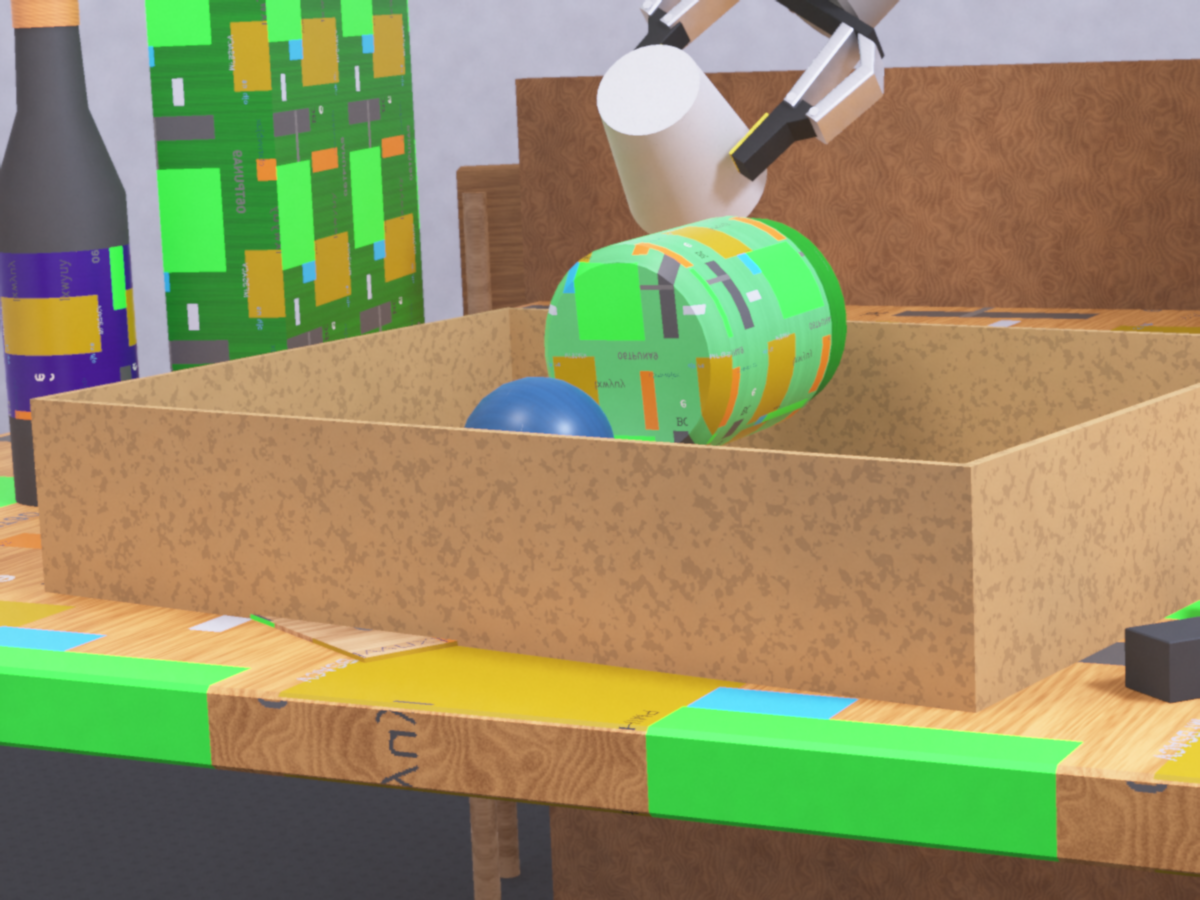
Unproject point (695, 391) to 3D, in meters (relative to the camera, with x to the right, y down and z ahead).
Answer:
(0.036, -0.022, 1.027)

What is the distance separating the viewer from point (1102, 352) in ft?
3.592

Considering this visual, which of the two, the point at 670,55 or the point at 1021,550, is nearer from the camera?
the point at 1021,550

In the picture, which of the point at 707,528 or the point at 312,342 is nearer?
the point at 707,528

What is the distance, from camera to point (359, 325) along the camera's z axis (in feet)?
4.399

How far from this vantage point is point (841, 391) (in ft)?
3.835

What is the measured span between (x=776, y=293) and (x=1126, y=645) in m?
0.268

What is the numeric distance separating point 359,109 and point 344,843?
7.178ft

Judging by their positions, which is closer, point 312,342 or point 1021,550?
point 1021,550

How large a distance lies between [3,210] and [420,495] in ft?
1.215

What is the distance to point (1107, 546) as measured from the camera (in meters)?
0.883

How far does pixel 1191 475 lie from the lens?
93.5 cm

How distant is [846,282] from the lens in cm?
187.0

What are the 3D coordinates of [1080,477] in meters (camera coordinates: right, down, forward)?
(0.153, 0.009, 0.863)

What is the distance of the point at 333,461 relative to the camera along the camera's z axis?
0.947 m

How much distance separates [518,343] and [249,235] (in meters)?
0.134

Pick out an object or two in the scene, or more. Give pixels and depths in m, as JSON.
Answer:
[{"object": "bottle", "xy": [59, 235], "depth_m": 1.204}]

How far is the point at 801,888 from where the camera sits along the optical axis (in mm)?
1964
